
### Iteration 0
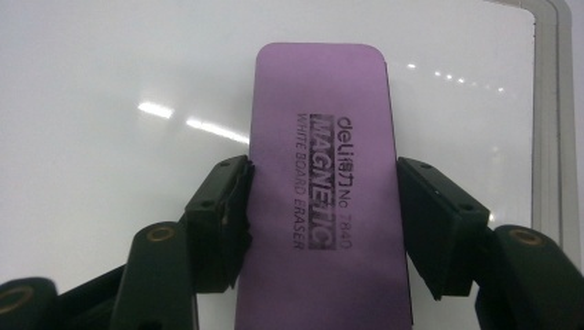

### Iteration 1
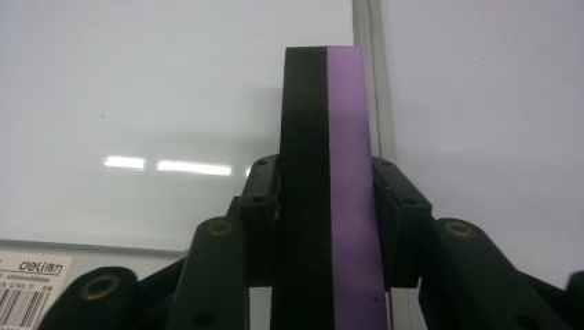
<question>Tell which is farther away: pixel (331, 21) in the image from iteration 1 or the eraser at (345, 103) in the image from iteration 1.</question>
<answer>pixel (331, 21) in the image from iteration 1</answer>
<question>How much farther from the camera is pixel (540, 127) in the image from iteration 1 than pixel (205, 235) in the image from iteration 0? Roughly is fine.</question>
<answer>4 inches</answer>
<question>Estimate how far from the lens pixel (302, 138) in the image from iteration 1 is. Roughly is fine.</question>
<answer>4 inches</answer>
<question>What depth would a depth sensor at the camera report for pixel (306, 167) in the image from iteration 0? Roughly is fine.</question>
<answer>4 inches</answer>
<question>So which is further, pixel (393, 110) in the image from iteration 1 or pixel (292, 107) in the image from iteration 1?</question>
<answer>pixel (393, 110) in the image from iteration 1</answer>
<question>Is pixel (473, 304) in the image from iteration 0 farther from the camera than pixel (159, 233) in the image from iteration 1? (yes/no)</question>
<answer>no</answer>
